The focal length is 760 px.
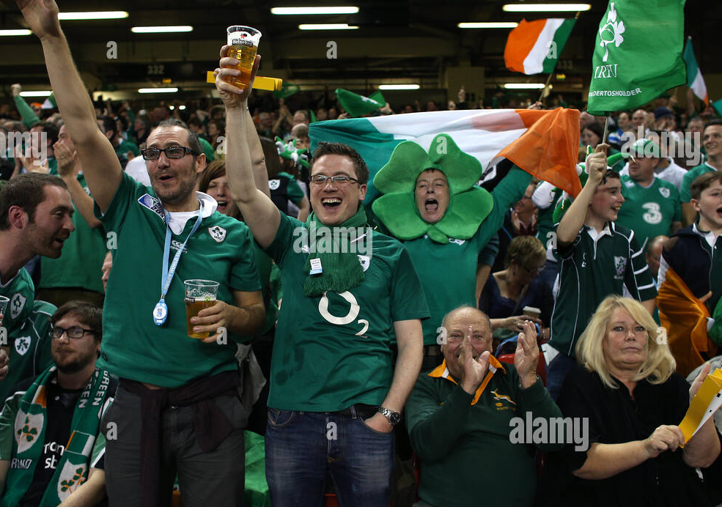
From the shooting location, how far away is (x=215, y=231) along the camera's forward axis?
9.72 ft

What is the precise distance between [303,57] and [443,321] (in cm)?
1685

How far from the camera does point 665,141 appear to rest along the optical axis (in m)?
6.03

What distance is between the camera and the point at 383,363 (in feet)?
9.75

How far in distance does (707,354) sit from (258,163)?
3.01m

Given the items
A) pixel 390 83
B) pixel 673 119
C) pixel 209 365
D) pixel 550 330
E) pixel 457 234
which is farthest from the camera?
pixel 390 83

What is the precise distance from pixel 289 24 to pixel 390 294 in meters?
16.1

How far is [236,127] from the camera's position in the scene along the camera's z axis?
2755 mm

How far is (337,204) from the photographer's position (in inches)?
119

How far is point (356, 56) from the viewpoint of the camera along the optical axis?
62.6 feet

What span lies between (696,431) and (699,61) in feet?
61.0

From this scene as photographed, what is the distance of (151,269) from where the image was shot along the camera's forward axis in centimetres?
286

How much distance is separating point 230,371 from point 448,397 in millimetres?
874

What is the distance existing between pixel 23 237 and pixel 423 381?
5.90 feet

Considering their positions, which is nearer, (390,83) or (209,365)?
(209,365)

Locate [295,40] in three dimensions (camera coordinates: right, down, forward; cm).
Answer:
(-170, -546, 1956)

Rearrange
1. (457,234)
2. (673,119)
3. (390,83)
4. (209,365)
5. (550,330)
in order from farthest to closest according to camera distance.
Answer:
1. (390,83)
2. (673,119)
3. (550,330)
4. (457,234)
5. (209,365)

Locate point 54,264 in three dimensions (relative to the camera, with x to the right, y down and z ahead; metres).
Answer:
(-1.78, 0.07, 4.32)

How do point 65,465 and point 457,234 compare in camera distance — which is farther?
point 457,234

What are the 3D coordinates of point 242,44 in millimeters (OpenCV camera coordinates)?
(-427, -750, 2722)

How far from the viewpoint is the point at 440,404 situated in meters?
3.31

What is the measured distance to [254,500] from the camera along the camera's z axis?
3358 millimetres

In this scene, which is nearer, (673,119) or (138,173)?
(138,173)
